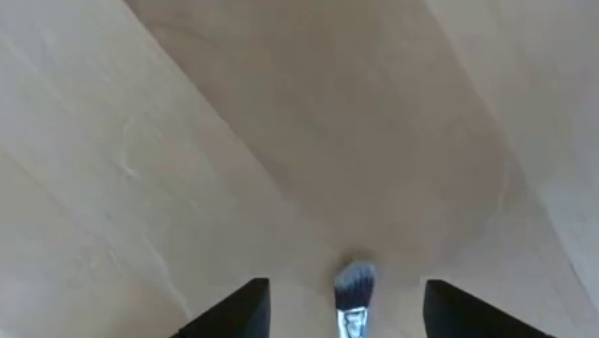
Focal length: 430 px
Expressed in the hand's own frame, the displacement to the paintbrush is 1 millimeter to the right, 2 millimeters up and 7 millimeters forward.
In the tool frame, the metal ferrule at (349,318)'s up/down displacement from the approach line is 11 millimeters down.
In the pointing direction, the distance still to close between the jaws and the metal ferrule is 7 millimeters.
